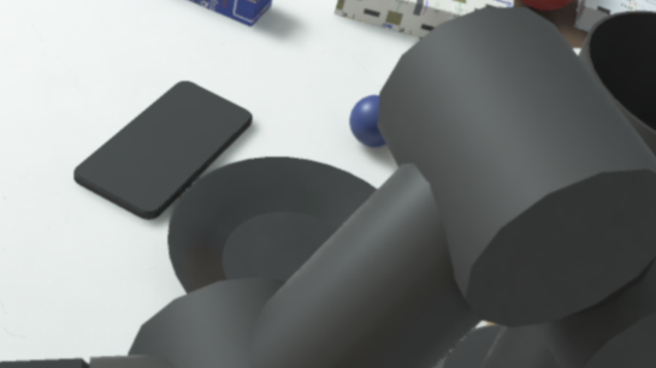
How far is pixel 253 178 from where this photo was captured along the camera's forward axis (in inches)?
26.84

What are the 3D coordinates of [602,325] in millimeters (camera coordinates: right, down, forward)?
(128, 66, 429)

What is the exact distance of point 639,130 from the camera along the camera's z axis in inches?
26.20

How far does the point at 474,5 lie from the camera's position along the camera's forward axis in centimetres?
88.8

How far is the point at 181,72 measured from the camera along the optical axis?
0.779 metres

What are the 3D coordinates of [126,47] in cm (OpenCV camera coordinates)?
(-16.9, -11.5, 78.7)

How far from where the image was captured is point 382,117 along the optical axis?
0.411 m

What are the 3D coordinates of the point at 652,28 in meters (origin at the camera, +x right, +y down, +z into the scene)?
(0.284, -0.136, 0.800)

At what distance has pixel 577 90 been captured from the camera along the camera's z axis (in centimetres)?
35.8

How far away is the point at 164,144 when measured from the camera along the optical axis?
0.700 metres

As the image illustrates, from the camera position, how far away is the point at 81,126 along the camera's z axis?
0.707 m

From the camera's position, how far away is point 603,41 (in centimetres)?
78.7
